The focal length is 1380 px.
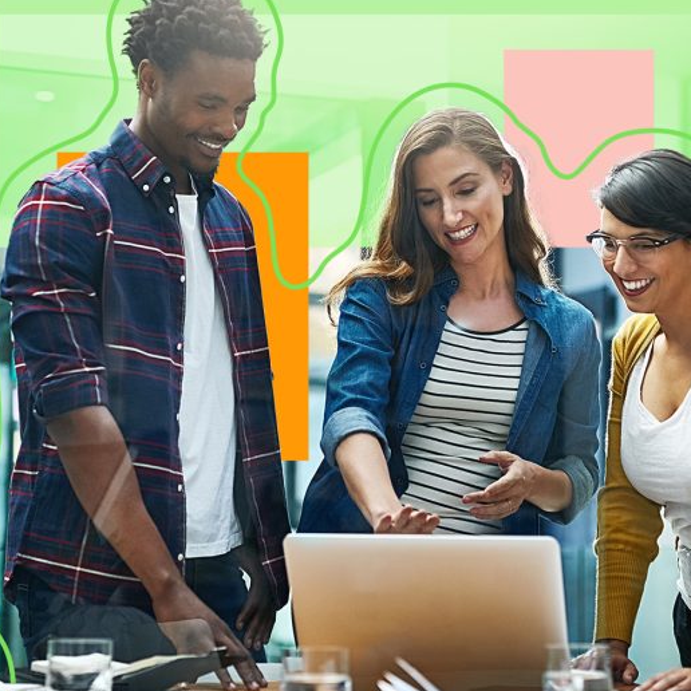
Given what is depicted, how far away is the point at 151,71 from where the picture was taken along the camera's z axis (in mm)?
2903

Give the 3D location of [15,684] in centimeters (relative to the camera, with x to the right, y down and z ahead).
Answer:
(-60, 62, 253)

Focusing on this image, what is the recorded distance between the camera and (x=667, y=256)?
2810mm

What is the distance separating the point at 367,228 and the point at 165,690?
3.53ft

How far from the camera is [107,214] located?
2.79 m

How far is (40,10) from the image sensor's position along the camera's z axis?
301 cm

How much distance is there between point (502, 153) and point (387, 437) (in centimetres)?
65

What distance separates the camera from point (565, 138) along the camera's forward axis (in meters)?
2.97

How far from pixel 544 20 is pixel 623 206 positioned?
18.2 inches

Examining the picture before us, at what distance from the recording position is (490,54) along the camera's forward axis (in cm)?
299

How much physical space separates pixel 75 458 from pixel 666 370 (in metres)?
1.21

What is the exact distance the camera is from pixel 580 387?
9.46ft

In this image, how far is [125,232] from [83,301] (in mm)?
165

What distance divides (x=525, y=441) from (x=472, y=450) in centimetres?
12

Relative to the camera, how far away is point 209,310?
285 centimetres

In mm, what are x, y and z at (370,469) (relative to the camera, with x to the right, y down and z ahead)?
(51, 253, 2824)

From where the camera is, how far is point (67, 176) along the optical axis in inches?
113

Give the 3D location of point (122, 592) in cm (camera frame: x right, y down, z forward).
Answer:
(-45, 50, 279)
